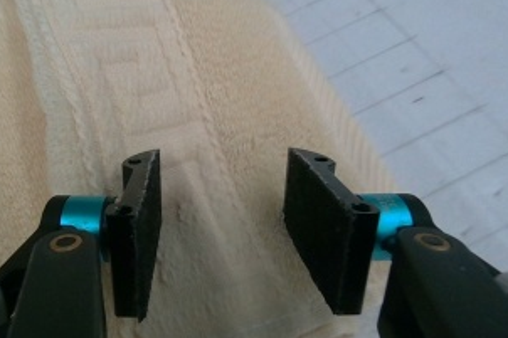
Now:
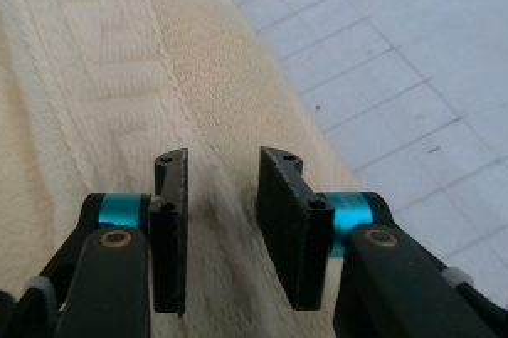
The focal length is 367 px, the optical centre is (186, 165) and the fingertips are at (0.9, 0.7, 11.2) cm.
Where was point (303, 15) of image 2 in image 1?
out of view
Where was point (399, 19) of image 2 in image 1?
out of view
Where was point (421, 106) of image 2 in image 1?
[406, 61]
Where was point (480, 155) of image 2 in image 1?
[461, 104]
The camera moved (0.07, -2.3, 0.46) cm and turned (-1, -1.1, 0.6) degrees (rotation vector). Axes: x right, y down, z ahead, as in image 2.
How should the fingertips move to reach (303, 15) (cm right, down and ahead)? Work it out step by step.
Match in image 1: out of view, so can't triangulate
Depth ≈ 16.7 cm
Right of the camera = (x − centre x) × depth ÷ focal length = (303 − 186) × 16.7 ÷ 367 = 5.3 cm
Down from the camera = (y − centre y) × depth ÷ focal length = (15 − 165) × 16.7 ÷ 367 = -6.8 cm
From the fingertips = (right, down, depth) − fingertips = (5.3, -6.8, 16.7) − (0.9, 0.7, 11.2) = (4.4, -7.5, 5.5) cm
Between the fingers? no
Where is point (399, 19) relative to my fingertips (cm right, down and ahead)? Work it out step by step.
Match in image 1: out of view, so can't triangulate
Depth ≈ 15.8 cm
Right of the camera ≈ 9.3 cm
Down from the camera ≈ -6.4 cm
From the fingertips = (right, down, depth) − fingertips = (9.3, -6.4, 15.8) − (0.9, 0.7, 11.2) = (8.4, -7.1, 4.6) cm
Between the fingers? no
